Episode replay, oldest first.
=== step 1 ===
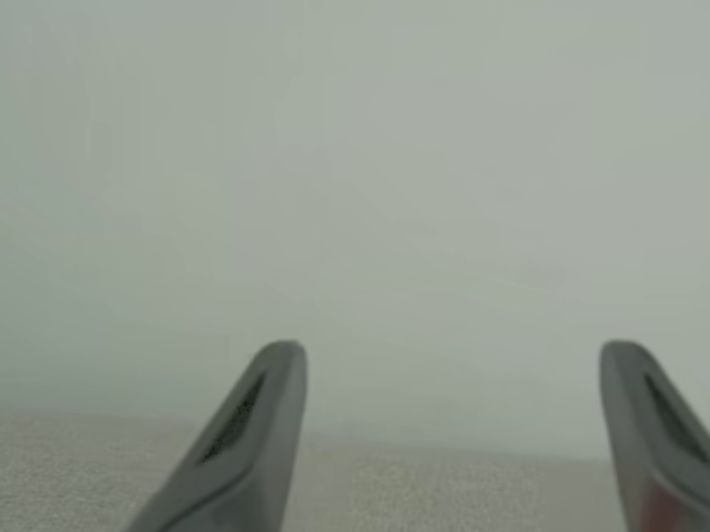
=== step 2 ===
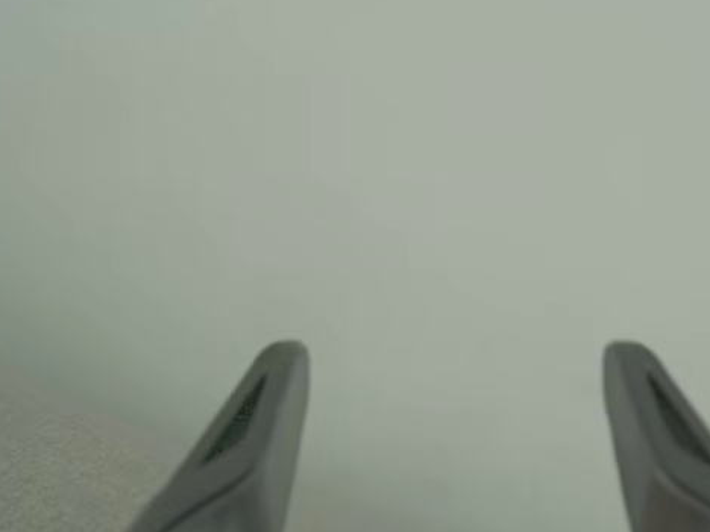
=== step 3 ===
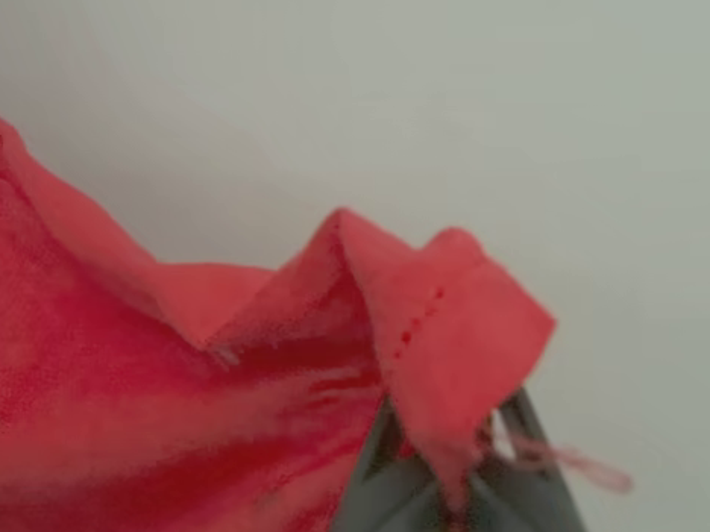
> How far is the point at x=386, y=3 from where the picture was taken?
Roughly 0.257 metres
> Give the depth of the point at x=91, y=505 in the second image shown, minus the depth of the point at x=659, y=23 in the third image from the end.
-0.147 metres
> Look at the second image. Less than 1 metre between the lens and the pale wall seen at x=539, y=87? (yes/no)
Yes
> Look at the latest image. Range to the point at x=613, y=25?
Roughly 0.260 metres
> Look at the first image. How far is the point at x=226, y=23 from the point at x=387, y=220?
Roughly 0.178 metres
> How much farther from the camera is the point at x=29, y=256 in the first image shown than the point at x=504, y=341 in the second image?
0.087 metres
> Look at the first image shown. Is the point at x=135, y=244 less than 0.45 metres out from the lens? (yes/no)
No
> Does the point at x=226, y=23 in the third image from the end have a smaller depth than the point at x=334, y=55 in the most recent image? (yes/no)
No
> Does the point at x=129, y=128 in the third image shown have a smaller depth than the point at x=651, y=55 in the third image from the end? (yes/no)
Yes
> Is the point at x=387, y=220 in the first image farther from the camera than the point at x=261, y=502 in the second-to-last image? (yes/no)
Yes
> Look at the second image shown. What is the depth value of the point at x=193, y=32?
Roughly 0.519 metres
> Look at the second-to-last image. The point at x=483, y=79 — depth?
Roughly 0.481 metres
